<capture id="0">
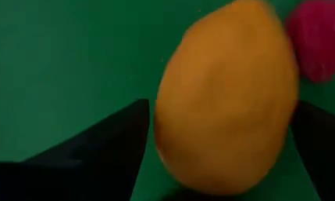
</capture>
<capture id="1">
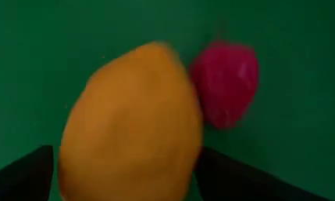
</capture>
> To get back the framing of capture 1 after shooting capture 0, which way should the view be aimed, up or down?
Up.
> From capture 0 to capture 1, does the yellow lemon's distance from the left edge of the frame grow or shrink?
Shrink.
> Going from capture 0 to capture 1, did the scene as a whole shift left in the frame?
Yes.
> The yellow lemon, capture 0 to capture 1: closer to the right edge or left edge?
Left edge.
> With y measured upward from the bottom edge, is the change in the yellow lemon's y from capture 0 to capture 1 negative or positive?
Negative.
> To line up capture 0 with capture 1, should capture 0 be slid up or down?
Down.
